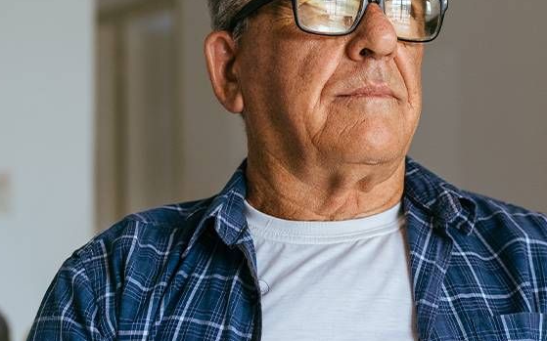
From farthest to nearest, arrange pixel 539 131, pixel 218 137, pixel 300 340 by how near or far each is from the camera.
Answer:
pixel 218 137
pixel 539 131
pixel 300 340

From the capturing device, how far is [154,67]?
6.67 meters

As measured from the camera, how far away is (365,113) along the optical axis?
137cm

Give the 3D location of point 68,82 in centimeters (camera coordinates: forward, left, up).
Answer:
(354, 58, 25)

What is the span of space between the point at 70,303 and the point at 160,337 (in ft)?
0.35

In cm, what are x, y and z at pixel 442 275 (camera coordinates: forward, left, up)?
(136, -19, -12)

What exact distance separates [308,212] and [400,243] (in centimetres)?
12

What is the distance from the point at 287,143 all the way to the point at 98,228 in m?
5.77

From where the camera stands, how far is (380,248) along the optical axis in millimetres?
1416

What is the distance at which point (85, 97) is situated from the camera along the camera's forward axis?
3562 millimetres

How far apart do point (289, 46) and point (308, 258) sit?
247mm

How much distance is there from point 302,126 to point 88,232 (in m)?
2.18

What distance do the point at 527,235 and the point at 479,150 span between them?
335 cm

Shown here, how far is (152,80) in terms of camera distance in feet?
22.0

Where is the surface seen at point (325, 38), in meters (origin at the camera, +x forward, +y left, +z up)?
(1.37, -0.06, 0.15)

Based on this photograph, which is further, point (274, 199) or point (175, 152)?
point (175, 152)

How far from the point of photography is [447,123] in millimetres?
4897

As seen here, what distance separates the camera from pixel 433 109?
5006mm

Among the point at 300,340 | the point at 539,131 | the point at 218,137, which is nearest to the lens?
the point at 300,340

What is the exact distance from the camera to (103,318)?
1332 mm

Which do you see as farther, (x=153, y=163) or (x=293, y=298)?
(x=153, y=163)

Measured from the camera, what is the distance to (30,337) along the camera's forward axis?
1.36 m
